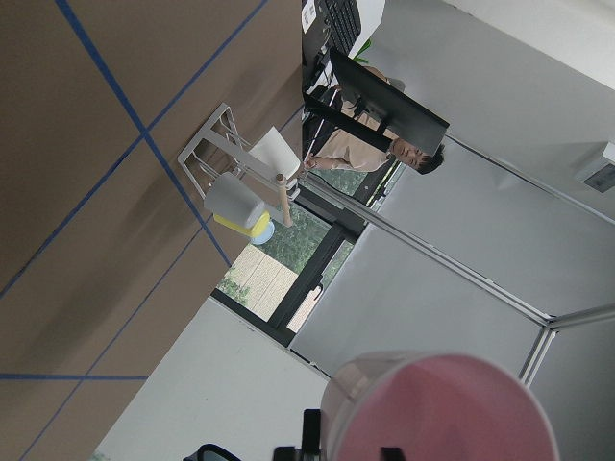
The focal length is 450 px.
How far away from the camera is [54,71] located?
1.469ft

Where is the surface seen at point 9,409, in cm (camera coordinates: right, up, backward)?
(-48.5, -28.7, -72.1)

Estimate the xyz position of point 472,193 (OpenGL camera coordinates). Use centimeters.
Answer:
(107.5, 25.9, -292.6)

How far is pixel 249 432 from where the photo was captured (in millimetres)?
2213

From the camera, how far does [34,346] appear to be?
2.250 ft

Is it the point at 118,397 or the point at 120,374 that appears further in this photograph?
the point at 118,397

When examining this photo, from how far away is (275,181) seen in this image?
732 mm

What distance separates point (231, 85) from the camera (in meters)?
0.775

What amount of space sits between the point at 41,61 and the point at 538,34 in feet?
7.413

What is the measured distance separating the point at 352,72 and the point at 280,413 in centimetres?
177.4

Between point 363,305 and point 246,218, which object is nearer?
point 246,218

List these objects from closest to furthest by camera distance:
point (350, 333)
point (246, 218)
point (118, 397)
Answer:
1. point (246, 218)
2. point (118, 397)
3. point (350, 333)

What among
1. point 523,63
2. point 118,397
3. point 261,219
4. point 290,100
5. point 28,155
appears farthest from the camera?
point 523,63

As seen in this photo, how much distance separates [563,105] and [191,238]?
209.6 centimetres

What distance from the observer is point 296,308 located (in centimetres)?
276.4

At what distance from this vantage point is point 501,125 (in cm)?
263.3

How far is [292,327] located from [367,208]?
4.910 feet

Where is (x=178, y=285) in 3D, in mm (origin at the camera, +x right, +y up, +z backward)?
(-314, -128, -1082)

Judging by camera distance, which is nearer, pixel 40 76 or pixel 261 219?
pixel 40 76

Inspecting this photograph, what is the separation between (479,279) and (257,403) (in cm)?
138.7

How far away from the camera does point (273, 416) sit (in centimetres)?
223.4

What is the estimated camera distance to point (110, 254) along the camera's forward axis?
733 mm

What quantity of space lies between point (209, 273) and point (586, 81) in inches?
76.60
